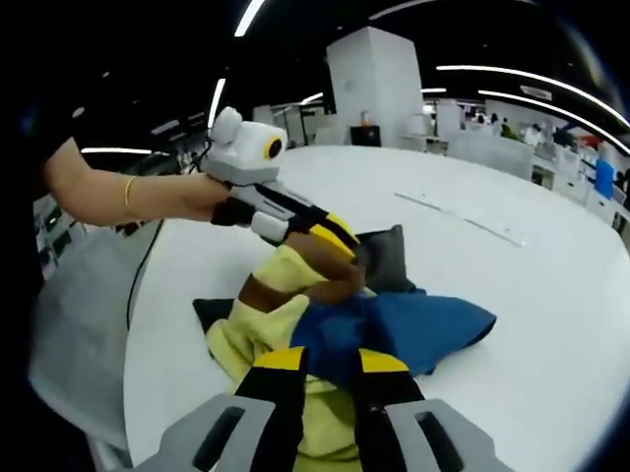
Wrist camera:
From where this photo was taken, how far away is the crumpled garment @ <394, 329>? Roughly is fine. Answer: 114mm.
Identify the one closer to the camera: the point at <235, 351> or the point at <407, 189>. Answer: The point at <235, 351>.
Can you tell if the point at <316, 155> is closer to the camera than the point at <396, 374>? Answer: Nope.
